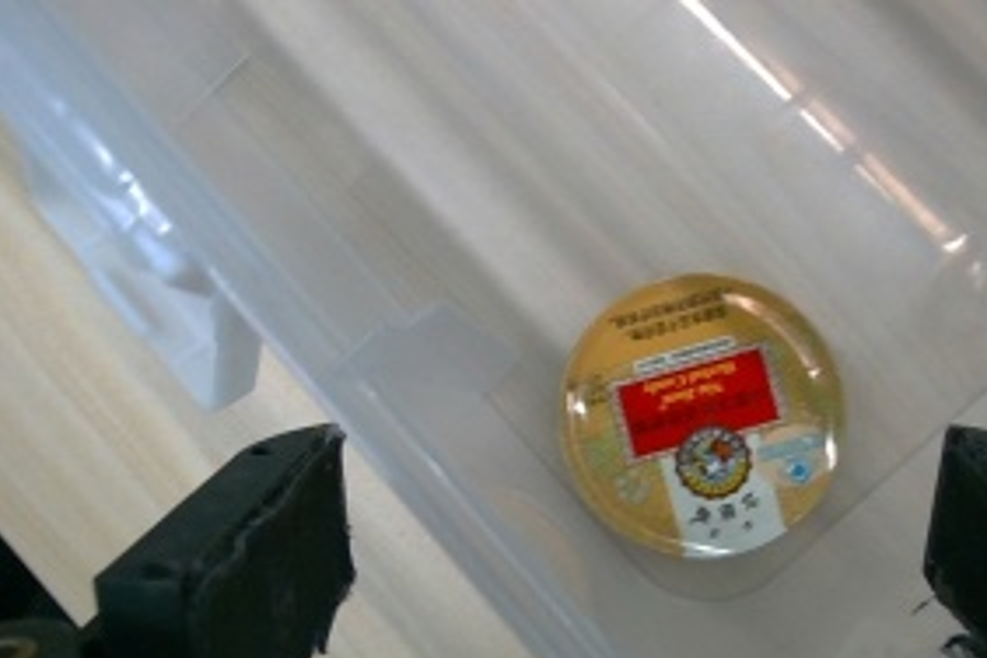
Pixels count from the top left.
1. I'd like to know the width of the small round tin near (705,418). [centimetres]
Just about 6.6 cm.
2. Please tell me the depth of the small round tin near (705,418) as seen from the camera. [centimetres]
I'd estimate 18.3 cm.
